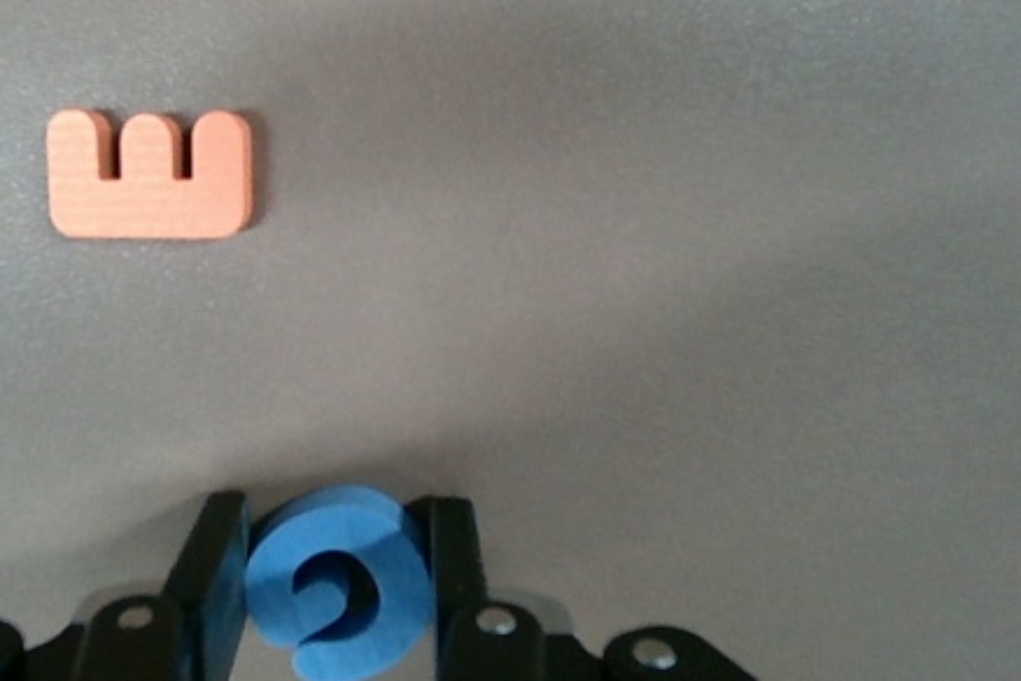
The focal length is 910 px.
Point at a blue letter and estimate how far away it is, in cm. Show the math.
Location: (334, 591)
Edges: (307, 495), (367, 676)
Apparent size = sqrt((367 - 307)^2 + (676 - 495)^2) = 191 px
True size ≈ 3.2 cm
Depth = focal length * true size / apparent size = 910 * 3.2 / 191 = 15.2 cm
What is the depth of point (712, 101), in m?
0.15
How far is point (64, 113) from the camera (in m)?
0.14
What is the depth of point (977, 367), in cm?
15.5
